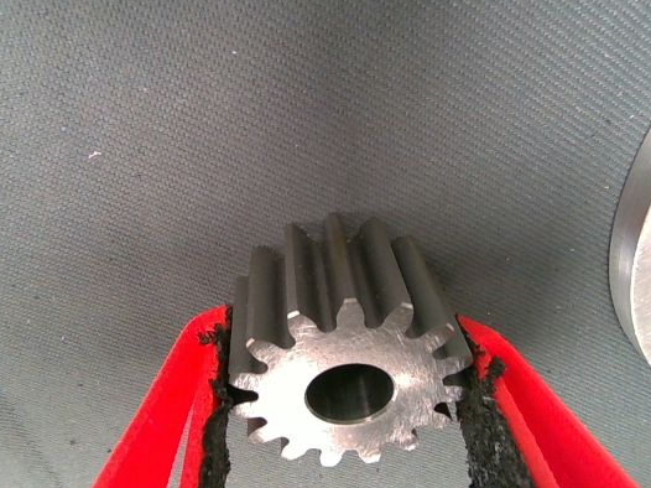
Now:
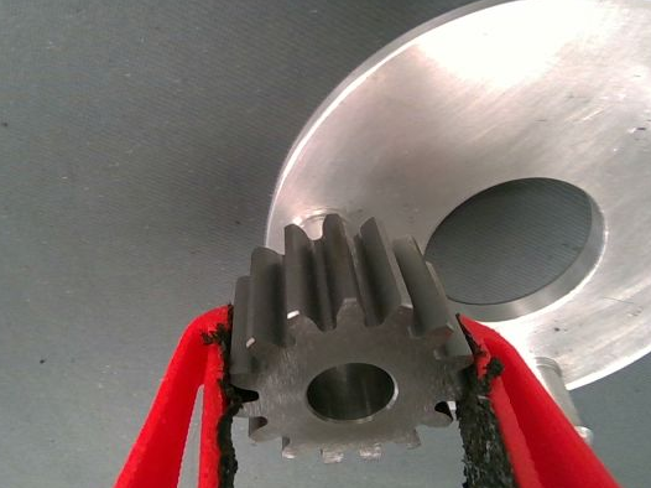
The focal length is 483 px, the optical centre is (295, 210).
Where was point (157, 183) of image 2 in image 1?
[518, 47]
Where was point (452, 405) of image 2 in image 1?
on the gripper
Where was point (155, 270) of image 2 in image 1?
[451, 202]
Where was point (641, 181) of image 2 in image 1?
out of view
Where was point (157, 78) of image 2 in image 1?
out of view
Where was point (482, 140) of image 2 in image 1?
out of view
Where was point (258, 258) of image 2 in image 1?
on the gripper
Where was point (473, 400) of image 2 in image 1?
on the gripper
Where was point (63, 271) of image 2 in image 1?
[310, 201]
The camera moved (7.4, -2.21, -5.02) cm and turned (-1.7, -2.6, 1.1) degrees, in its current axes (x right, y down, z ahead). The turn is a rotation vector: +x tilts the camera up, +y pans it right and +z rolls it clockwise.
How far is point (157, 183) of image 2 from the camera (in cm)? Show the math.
In image 1: (518, 47)
Lens distortion: small
With the camera's turn undone = (518, 47) rotated by (1.7, 2.6, -1.1) degrees = (544, 22)
Disparity in x = 544 - 157 = 387 px
Pixels from centre = 544 - 295 = 249 px
Depth = (focal length × move right - pixels from centre × move ahead) / disparity = (483 × 7.4 - 249 × (-5.02)) / 387 = (3574.2 - (-1249.98)) / 387 = 4824.18 / 387 = 12.5 cm
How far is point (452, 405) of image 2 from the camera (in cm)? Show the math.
In image 1: it moves with the camera, so can't triangulate
Depth by eye ≈ 8.7 cm
